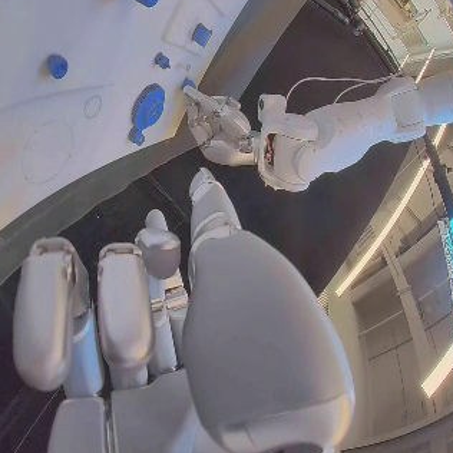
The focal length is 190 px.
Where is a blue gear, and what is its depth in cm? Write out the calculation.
Pixel: (146, 109)
Edge pixels: (129, 136), (161, 88)
Span in the image = √((161 − 129)² + (136 − 88)²) = 58 px
Physical span ≈ 7.4 cm
Distance = focal length × physical span / span in the image = 190 × 7.4 / 58 = 24.2 cm
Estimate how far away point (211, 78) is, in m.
0.361
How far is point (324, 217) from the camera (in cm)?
103.8
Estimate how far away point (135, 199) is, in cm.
76.3
